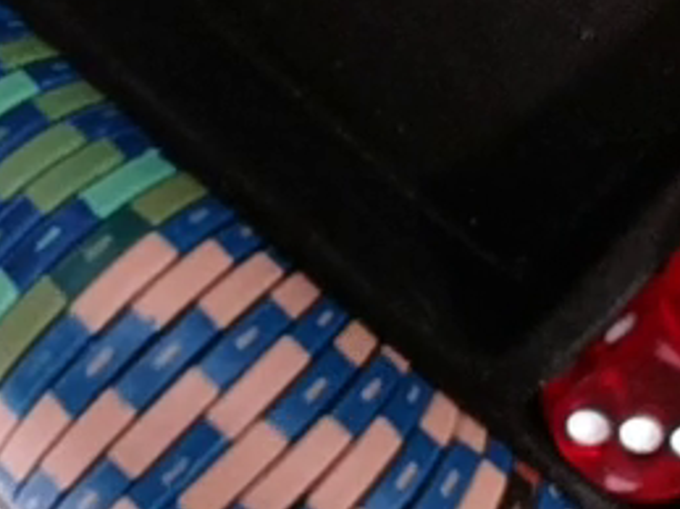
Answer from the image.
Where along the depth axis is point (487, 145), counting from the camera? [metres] around 0.086 m
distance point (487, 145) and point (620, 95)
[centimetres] around 1.4 cm
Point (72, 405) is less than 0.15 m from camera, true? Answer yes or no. yes
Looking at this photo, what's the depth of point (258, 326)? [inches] around 2.9 in
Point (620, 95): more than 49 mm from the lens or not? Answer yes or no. yes
